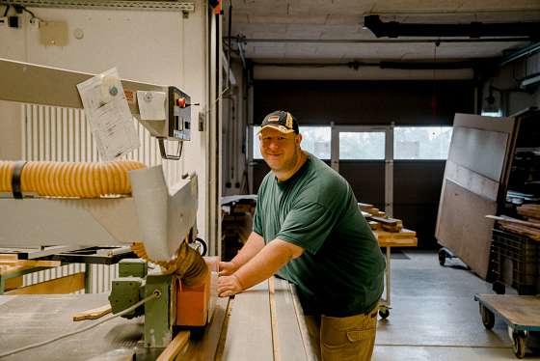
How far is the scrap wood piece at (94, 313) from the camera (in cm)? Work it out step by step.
Endpoints: (72, 320), (111, 308)
Actual span ≈ 12.7 cm
Span in pixels = √((111 - 72)² + (320 - 308)²) = 41 px
Focal length ≈ 460 px
Depth = focal length · actual span / span in pixels = 460 · 12.7 / 41 = 142.5 cm
